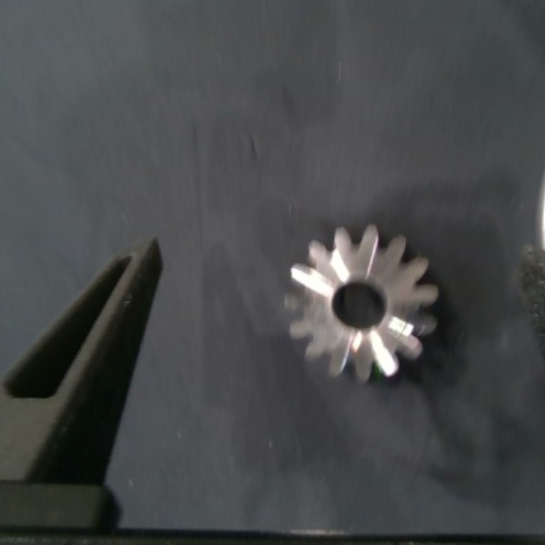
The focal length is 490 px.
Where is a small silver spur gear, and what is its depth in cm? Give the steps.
Pixel: (361, 303)
Edges: (364, 233), (364, 380)
Size in pixels = 380 − 233 = 147 px
Physical size ≈ 4.1 cm
Distance = focal length × physical size ÷ size in pixels = 490 × 4.1 ÷ 147 = 13.7 cm
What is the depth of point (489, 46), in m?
0.147
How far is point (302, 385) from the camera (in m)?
0.167
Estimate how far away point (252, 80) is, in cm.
15.9
